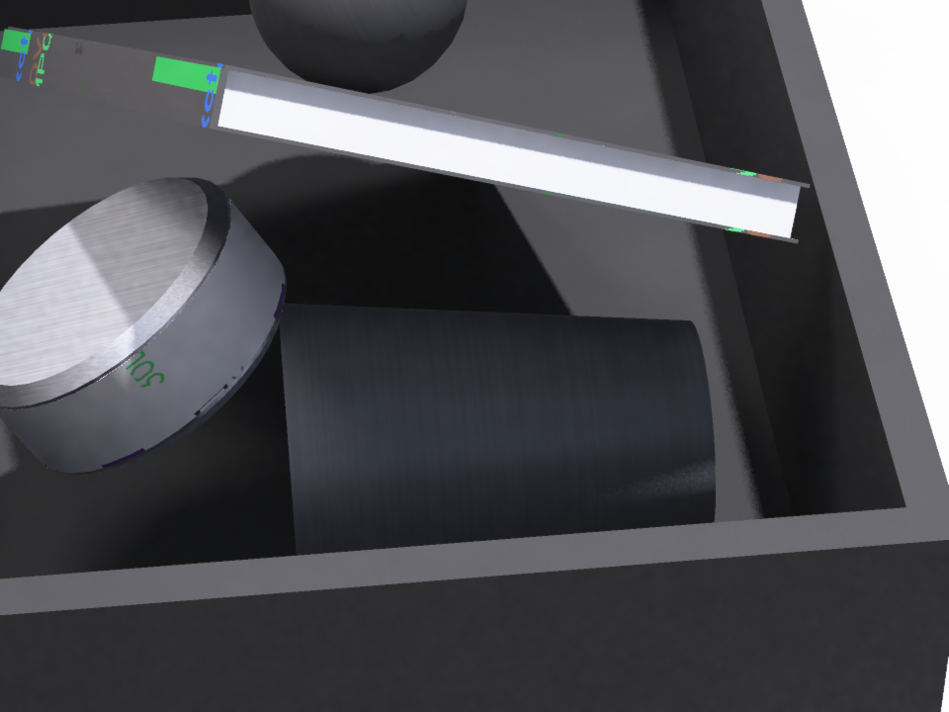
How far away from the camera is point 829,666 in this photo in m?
0.74

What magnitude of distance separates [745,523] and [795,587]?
19 millimetres

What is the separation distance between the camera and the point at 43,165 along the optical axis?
100.5cm

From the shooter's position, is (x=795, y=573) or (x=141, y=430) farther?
(x=141, y=430)

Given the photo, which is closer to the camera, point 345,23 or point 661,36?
point 345,23

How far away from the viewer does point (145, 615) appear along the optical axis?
701 millimetres

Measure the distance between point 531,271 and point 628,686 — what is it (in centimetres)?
25.2

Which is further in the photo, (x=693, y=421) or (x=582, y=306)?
(x=582, y=306)

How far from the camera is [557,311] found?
94.8cm

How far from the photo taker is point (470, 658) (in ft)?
2.37

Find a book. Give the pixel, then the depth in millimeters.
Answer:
(403,133), 744 millimeters

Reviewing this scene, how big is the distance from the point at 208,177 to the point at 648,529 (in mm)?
328

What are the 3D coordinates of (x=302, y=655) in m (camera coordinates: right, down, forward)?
(-0.040, 0.070, 0.716)

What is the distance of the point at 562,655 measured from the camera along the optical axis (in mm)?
724

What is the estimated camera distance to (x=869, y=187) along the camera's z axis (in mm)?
996

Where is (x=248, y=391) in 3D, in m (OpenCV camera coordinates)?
(-0.068, 0.011, 0.923)

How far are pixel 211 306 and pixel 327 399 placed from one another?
39 mm

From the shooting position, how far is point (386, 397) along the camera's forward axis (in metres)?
0.80

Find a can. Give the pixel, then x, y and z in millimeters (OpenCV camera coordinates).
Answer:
(134, 325), at (-87, -8, 784)
